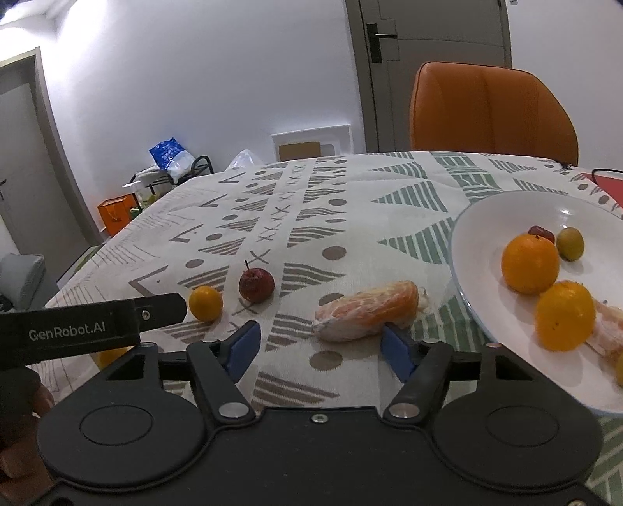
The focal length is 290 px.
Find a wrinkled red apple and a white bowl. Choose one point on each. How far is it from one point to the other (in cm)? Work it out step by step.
Wrinkled red apple: at (256, 285), depth ≈ 20.3 cm
White bowl: at (487, 218), depth ≈ 19.7 cm
Offset in the image plane ≈ 18.2 cm
Depth offset = 20.3 − 19.7 = 0.6 cm
Straight-line distance = √(offset in the image plane² + depth offset²) = √(18.2² + 0.6²) = 18.2 cm
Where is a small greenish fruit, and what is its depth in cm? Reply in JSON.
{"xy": [569, 243], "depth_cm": 17.0}
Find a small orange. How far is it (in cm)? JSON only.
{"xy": [205, 303], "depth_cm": 19.5}
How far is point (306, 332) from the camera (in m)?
0.182
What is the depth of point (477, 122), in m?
0.578
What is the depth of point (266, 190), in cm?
38.1
